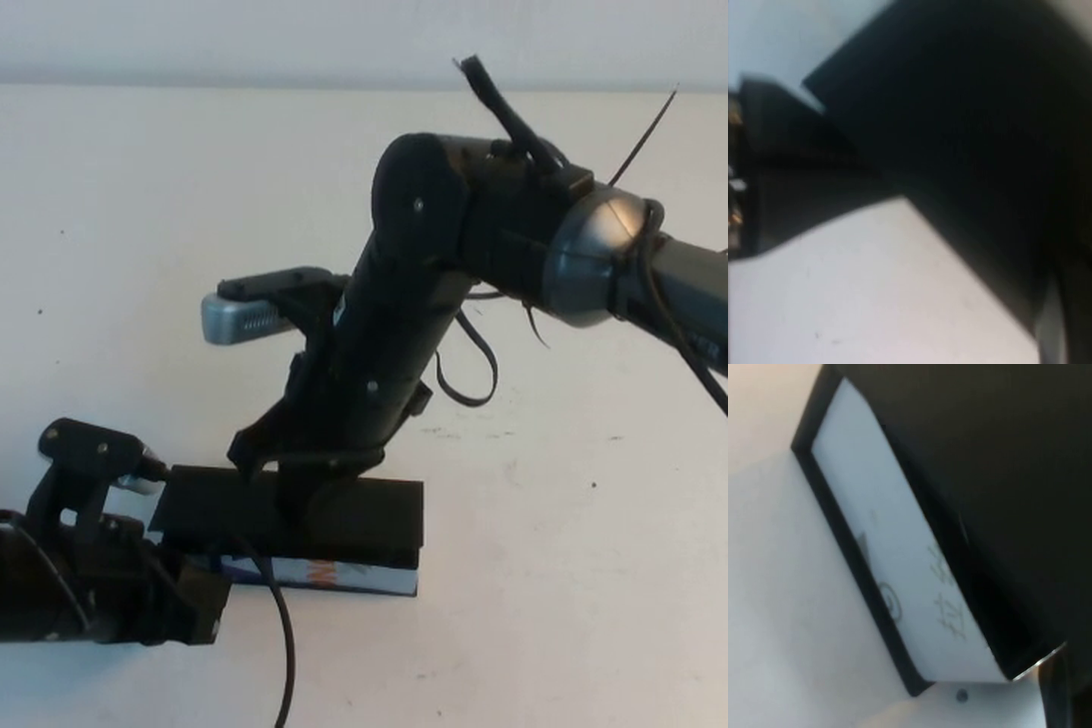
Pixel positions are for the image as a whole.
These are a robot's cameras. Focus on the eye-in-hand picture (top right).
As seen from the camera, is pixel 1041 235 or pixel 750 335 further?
pixel 750 335

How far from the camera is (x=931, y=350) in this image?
210mm

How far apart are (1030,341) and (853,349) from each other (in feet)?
0.294

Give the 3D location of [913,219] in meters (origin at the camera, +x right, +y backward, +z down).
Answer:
(0.001, -0.200, 0.016)

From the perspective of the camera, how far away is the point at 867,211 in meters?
0.208

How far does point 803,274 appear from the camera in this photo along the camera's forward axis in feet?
0.769

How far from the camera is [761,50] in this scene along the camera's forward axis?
0.222 meters

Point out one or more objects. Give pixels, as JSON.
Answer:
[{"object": "lid", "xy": [974, 129]}]

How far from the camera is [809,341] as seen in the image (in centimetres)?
24.5

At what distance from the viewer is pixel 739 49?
22.8cm

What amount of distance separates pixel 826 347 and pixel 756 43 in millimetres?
157

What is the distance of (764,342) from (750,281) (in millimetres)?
38

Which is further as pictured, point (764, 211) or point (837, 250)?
point (837, 250)

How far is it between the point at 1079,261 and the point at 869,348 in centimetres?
14.9

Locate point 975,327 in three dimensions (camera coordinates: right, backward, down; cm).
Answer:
(2.8, -19.9, 6.3)

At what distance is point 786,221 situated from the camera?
0.477ft

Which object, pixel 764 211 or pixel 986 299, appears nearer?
pixel 764 211

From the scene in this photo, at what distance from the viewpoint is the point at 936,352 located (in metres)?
0.210
